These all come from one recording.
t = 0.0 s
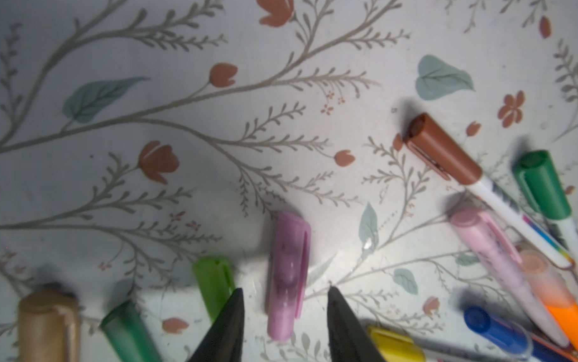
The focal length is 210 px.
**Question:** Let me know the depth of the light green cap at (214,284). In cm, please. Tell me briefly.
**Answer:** Roughly 9 centimeters from the viewpoint.

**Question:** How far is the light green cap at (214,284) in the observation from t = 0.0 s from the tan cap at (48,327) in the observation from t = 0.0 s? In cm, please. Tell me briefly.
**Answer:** Best guess: 6 centimeters.

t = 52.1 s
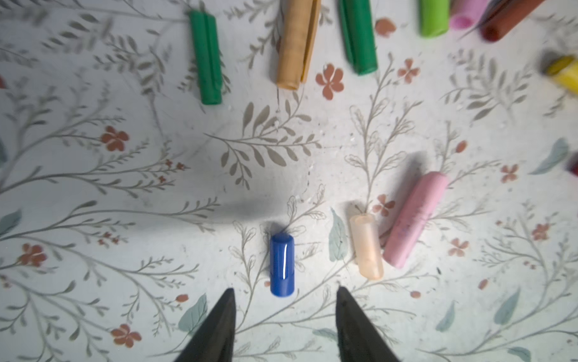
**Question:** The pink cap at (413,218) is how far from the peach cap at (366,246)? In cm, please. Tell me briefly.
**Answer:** roughly 3 centimeters

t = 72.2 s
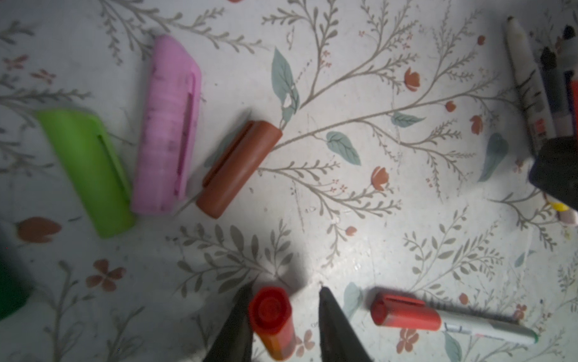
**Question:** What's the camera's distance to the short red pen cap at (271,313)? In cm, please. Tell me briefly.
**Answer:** 8 centimeters.

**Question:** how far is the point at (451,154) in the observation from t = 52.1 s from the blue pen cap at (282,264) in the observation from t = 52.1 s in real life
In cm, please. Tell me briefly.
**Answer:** Just about 12 centimeters.

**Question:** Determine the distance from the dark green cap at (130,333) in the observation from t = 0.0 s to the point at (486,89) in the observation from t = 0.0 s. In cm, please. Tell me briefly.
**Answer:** 20 centimeters

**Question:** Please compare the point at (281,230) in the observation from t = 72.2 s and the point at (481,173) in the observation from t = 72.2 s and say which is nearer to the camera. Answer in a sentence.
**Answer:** The point at (281,230) in the observation from t = 72.2 s is closest.

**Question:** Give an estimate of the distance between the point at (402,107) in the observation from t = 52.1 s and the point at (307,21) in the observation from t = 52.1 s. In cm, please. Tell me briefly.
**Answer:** Approximately 7 centimeters.

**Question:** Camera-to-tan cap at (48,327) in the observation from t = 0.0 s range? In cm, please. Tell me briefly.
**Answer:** 8 centimeters from the camera.

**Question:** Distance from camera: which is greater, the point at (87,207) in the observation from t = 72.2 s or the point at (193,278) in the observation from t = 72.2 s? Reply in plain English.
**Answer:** The point at (193,278) in the observation from t = 72.2 s, I'd say.

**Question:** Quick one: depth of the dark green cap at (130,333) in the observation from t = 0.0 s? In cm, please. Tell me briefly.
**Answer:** Its depth is about 9 centimeters.

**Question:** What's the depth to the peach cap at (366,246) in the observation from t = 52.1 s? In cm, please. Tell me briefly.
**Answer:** 13 centimeters, roughly.

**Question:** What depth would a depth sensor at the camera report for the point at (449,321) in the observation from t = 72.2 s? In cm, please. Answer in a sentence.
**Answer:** The camera is 12 centimeters from the point at (449,321) in the observation from t = 72.2 s.

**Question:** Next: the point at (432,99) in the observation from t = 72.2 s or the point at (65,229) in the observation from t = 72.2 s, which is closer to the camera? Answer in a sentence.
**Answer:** I'd say the point at (65,229) in the observation from t = 72.2 s.

